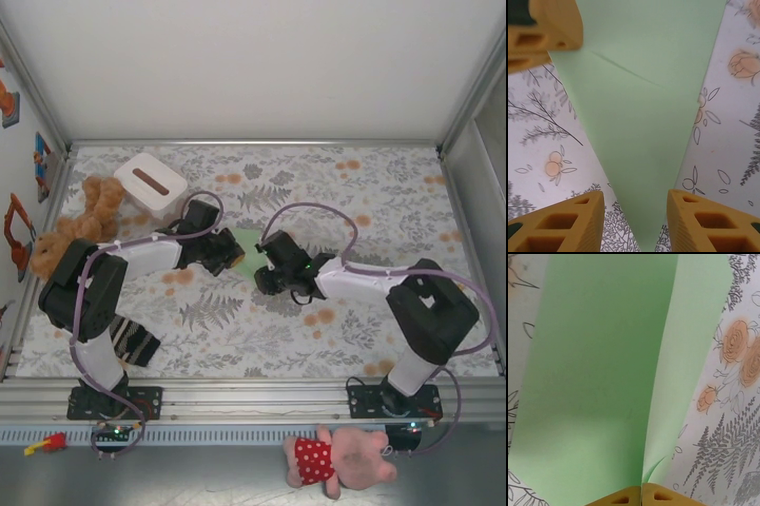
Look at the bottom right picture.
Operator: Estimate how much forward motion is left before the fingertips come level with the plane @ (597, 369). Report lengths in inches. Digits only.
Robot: 1.2
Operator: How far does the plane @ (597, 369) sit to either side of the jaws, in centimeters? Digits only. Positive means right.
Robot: -1.7
